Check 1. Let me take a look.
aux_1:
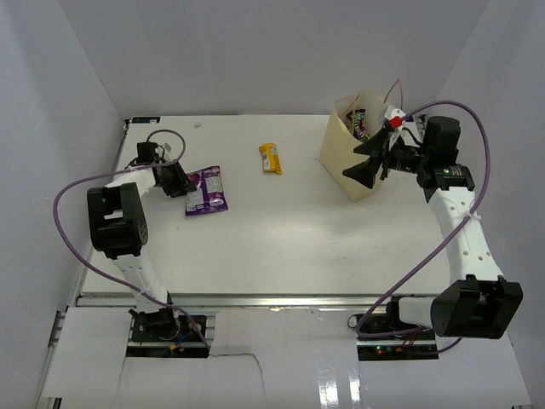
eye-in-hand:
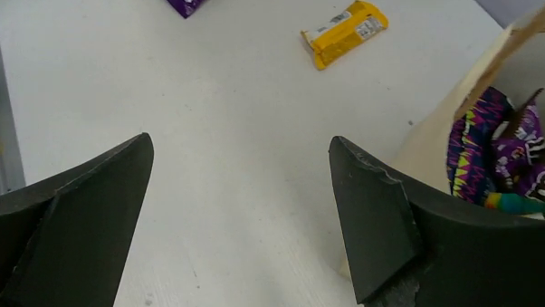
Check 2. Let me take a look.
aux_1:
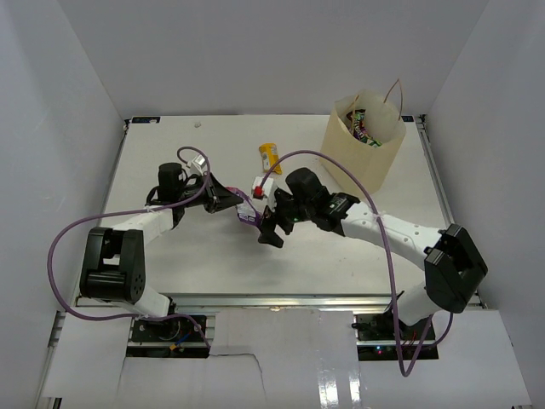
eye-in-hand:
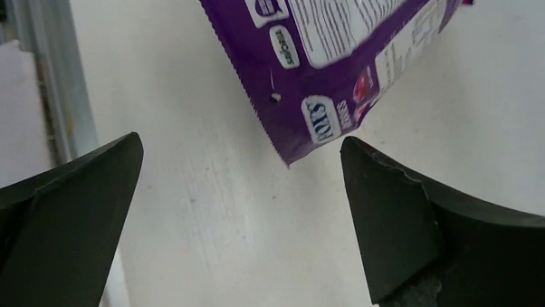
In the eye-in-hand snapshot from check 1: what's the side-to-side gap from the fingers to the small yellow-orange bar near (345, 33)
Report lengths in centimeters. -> The arm's lateral step to align the jaws with the small yellow-orange bar near (345, 33) is 13.4 centimetres right.
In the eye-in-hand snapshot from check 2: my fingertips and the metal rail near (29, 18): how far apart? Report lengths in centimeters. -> Distance from the fingertips to the metal rail near (29, 18): 27.4 centimetres.
